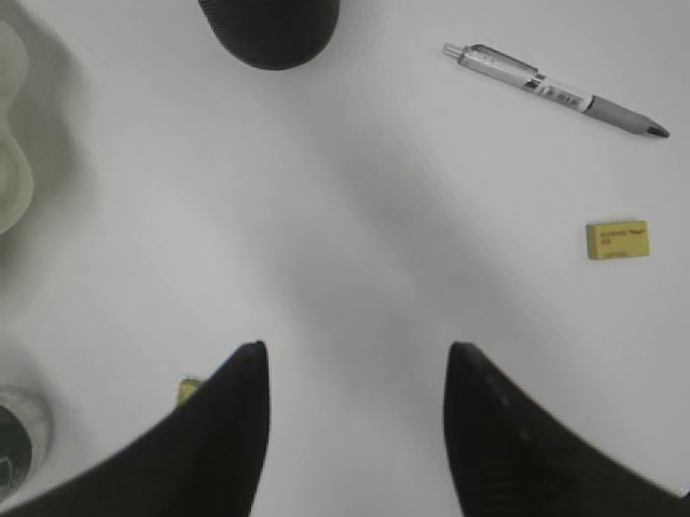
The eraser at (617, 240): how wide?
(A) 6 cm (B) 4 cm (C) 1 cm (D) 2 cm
(D) 2 cm
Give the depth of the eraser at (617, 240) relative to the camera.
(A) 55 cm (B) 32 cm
(B) 32 cm
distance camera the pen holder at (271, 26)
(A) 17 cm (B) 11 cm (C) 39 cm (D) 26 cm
(D) 26 cm
